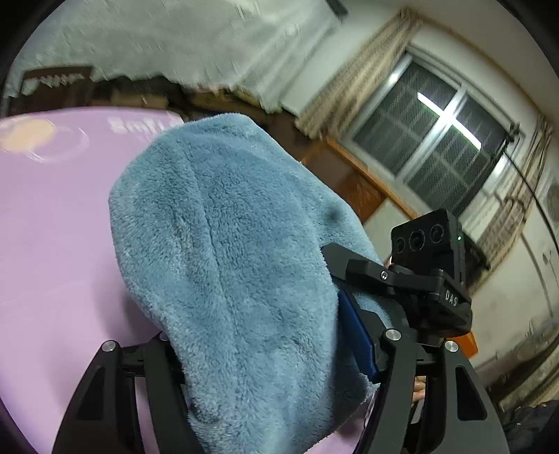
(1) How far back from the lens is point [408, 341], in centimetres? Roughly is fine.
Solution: 7 centimetres.
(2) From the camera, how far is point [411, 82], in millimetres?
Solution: 1098 millimetres.
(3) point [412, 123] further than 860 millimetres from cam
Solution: Yes.
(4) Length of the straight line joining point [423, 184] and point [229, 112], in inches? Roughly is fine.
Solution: 57 inches.
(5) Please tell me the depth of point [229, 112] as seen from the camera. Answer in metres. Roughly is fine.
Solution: 1.20 metres.
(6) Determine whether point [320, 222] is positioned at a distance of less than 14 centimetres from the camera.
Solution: Yes.
